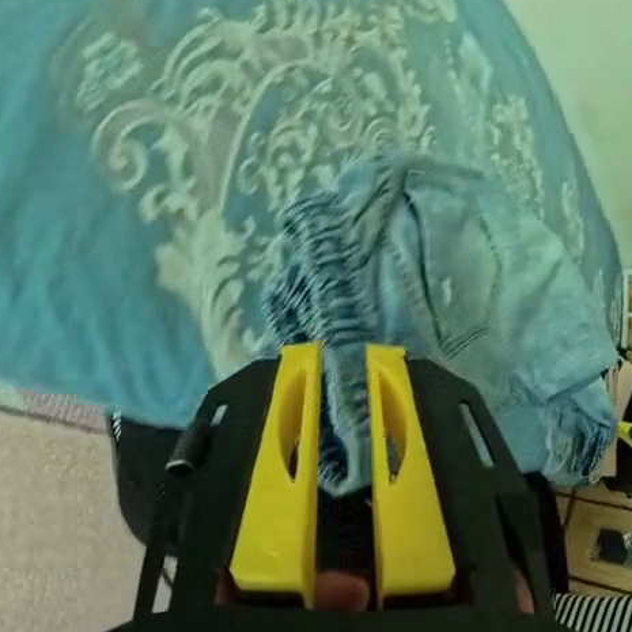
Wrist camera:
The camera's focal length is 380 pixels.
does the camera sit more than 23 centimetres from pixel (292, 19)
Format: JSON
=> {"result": true}
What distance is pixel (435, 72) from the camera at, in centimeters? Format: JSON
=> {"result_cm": 48.3}
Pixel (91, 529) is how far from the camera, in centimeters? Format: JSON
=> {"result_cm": 71.9}
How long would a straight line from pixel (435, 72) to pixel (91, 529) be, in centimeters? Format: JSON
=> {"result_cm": 111.8}
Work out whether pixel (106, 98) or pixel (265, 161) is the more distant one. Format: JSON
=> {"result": "pixel (265, 161)"}
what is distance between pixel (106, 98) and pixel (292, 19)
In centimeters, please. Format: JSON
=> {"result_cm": 21.3}
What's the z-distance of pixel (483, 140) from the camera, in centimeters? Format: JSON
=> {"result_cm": 56.2}
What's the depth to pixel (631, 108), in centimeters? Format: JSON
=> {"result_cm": 83.1}
